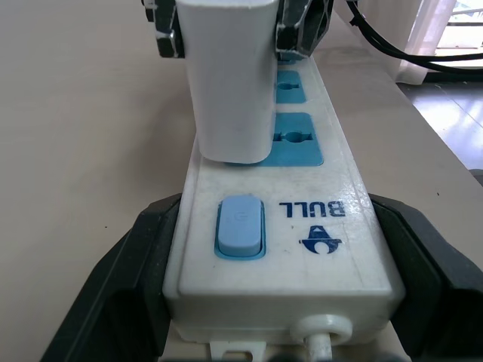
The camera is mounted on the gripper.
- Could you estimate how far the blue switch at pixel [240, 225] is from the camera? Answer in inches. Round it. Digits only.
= 3
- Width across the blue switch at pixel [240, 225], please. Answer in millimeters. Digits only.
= 12
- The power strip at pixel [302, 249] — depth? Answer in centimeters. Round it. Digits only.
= 8
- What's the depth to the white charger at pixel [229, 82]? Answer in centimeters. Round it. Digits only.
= 8
